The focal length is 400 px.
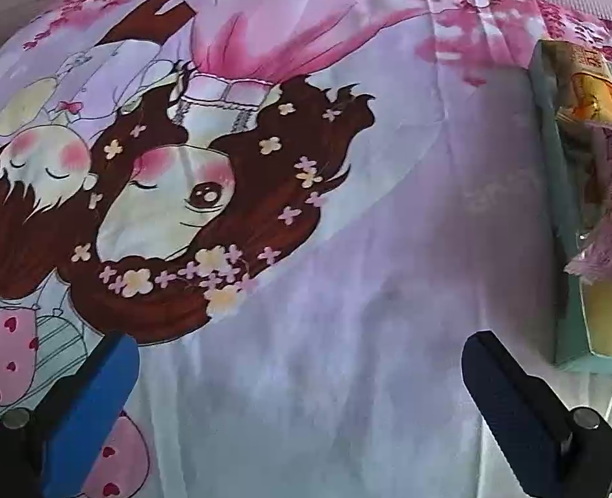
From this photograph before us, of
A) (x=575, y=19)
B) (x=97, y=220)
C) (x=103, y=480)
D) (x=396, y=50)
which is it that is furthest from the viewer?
(x=575, y=19)

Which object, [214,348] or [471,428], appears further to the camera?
[214,348]

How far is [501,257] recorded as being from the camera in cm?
18.9

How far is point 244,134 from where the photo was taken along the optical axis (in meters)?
0.235

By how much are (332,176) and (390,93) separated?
79 millimetres

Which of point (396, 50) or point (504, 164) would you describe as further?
point (396, 50)

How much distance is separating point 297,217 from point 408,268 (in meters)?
0.063

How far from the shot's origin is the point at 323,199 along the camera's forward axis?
0.211m

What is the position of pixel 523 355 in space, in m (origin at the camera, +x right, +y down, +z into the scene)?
(0.104, 0.052, 0.166)

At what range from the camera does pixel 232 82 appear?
25.8 centimetres

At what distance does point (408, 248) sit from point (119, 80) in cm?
23.8

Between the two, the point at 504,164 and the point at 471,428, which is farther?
the point at 504,164

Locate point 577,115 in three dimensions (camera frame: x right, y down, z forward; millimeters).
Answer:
(160, -75, 184)

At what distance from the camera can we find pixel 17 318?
0.184 metres

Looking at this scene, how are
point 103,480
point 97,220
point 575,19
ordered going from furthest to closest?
point 575,19 > point 97,220 > point 103,480

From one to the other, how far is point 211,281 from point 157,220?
0.167 ft

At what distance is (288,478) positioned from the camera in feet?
0.492

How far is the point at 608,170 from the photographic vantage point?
15.0cm

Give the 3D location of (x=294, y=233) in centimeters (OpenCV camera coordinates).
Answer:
(-0.6, -0.8, 20.3)

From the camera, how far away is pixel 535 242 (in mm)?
191

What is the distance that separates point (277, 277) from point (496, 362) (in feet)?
0.394

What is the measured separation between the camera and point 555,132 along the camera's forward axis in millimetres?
193

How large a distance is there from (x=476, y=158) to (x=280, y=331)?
0.491 ft
